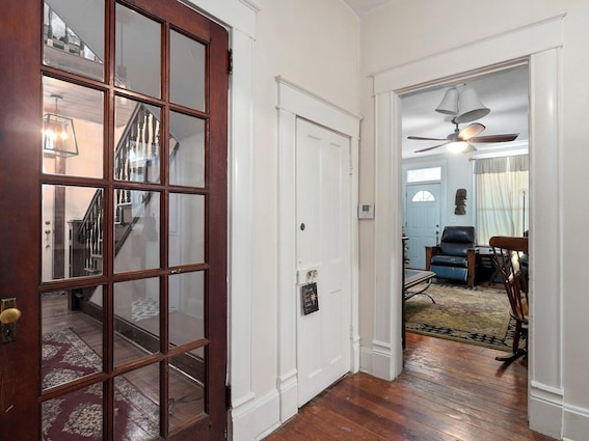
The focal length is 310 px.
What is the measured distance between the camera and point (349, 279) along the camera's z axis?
2.51m

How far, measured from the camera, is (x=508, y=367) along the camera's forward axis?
2521 millimetres

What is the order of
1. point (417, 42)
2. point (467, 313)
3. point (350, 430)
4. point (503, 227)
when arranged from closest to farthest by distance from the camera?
point (350, 430) < point (417, 42) < point (467, 313) < point (503, 227)

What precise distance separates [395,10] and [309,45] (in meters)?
0.85

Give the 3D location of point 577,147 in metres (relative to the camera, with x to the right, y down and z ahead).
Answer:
(1.60, -0.41, 1.70)

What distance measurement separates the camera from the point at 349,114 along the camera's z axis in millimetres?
2448

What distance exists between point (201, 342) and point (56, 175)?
0.93m

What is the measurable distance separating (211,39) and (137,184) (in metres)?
0.82

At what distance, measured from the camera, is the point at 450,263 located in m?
5.72

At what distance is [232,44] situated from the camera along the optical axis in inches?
65.3

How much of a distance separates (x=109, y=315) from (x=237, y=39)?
145cm

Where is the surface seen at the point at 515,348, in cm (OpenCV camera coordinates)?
(194, 112, 267)

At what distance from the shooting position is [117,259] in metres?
1.31

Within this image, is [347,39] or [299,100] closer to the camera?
[299,100]

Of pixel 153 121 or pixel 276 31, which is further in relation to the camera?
pixel 276 31

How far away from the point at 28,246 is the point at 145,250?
0.40m

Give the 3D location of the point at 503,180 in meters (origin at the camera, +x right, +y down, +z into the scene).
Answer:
(4.23, -0.82, 6.16)

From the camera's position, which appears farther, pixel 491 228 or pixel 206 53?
pixel 491 228

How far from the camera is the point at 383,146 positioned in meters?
2.45

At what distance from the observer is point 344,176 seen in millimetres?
2468

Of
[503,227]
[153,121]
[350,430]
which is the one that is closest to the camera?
[153,121]

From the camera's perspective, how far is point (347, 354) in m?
2.48

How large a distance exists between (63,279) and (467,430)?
86.0 inches
